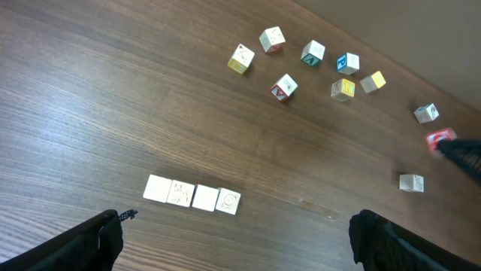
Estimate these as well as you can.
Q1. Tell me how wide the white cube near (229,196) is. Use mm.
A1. It measures about 29 millimeters.

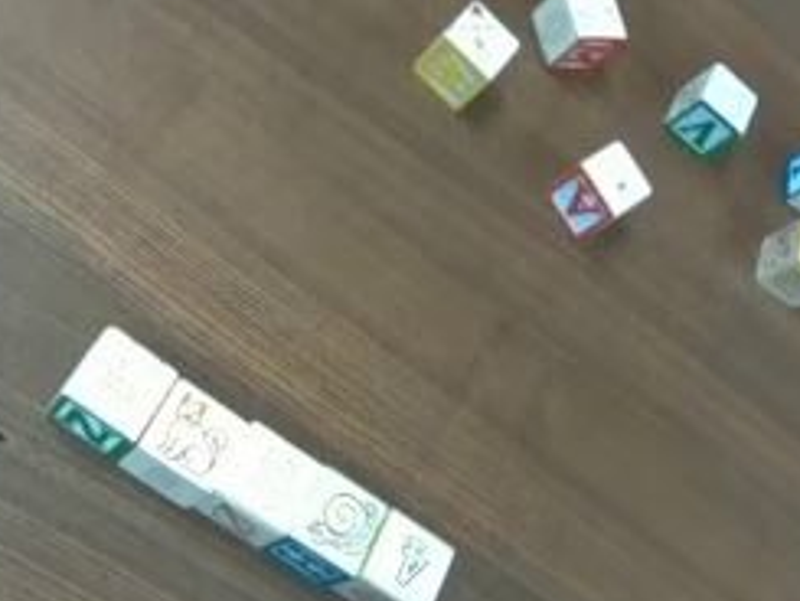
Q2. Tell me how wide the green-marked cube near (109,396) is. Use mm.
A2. It measures about 28 millimeters.

